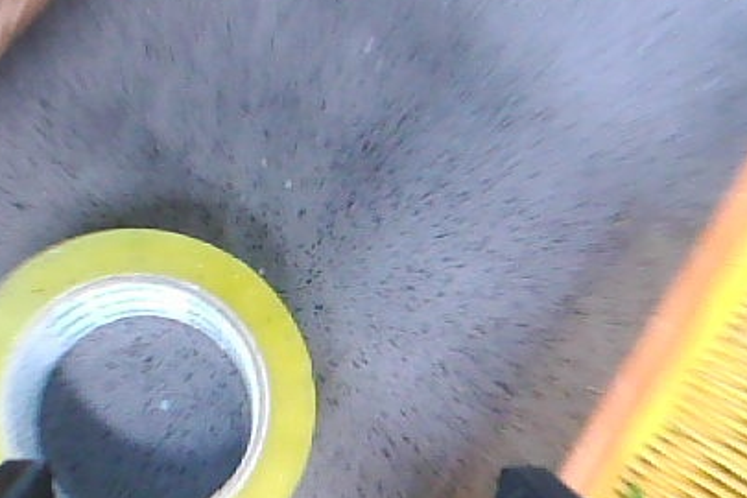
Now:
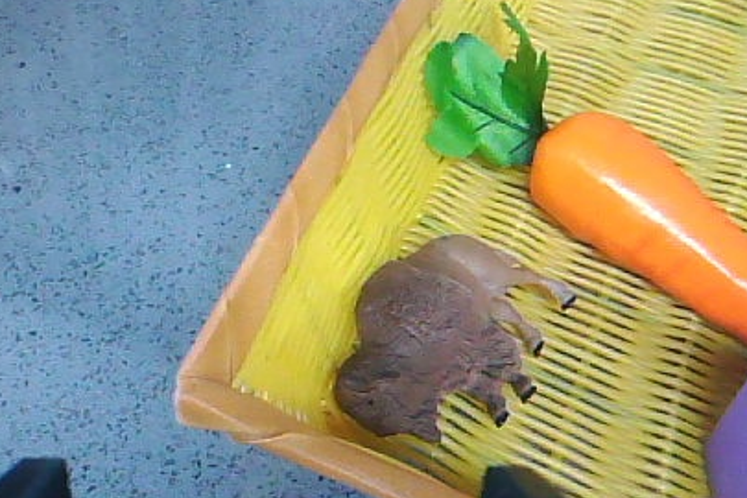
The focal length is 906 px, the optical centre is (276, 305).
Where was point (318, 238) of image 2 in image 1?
out of view
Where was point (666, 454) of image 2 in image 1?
out of view
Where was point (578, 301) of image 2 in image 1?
out of view
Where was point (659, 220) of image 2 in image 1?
out of view
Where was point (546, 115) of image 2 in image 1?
out of view
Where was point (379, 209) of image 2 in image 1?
out of view
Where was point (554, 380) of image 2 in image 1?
out of view
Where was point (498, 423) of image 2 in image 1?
out of view
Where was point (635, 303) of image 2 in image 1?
out of view
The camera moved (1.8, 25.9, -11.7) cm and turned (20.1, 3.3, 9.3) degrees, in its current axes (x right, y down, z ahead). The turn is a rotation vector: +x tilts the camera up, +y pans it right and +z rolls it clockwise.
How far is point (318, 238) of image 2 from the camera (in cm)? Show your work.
Match in image 1: out of view, so can't triangulate
Estimated depth ~ 26.7 cm
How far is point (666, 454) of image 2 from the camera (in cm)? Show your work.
Match in image 1: out of view, so can't triangulate
Estimated depth ~ 29.3 cm
